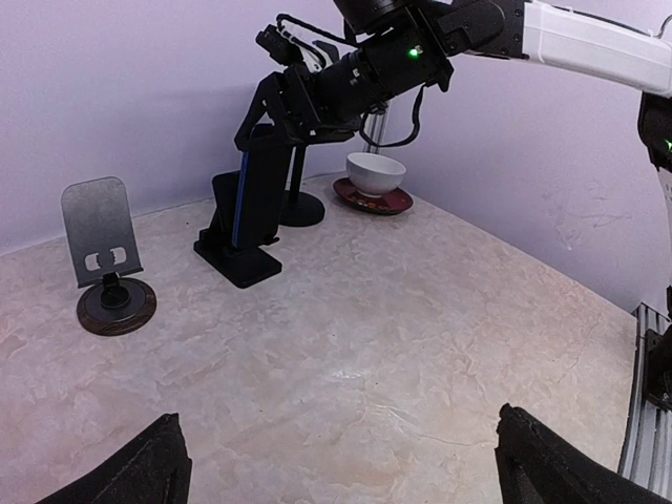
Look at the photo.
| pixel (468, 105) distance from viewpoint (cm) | 73 |
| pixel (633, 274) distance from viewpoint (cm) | 58 |
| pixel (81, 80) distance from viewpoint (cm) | 38 |
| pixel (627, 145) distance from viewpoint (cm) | 53 |
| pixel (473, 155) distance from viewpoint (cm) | 76 |
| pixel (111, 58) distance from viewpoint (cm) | 40 |
